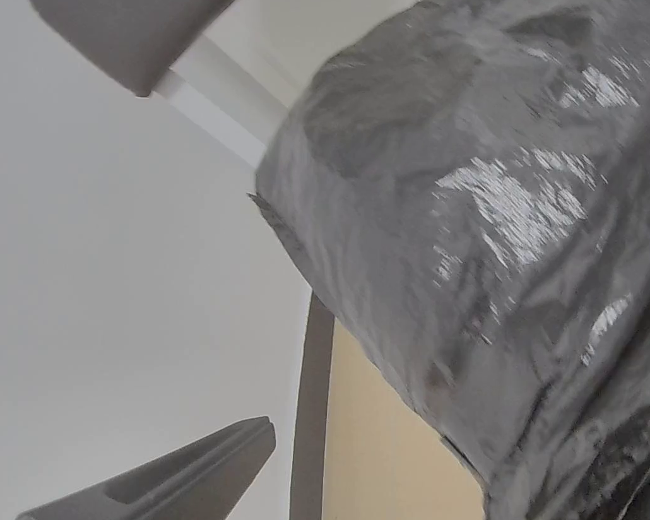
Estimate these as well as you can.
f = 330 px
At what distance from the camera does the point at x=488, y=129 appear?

Around 0.127 metres.

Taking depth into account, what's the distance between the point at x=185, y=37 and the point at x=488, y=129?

Around 0.268 metres.

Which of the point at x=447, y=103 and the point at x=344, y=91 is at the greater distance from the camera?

The point at x=344, y=91.

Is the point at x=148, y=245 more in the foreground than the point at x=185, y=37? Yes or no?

No.

